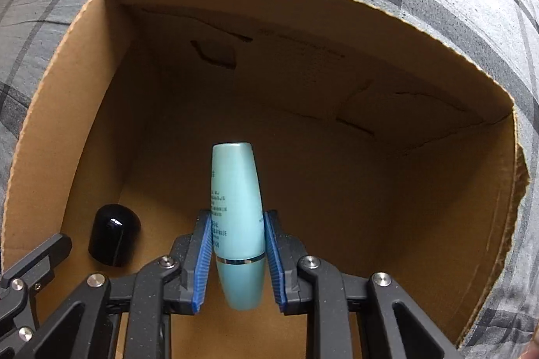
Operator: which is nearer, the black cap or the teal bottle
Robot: The teal bottle.
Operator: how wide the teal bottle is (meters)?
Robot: 0.024m.
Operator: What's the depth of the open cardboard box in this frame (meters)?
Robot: 0.091m.
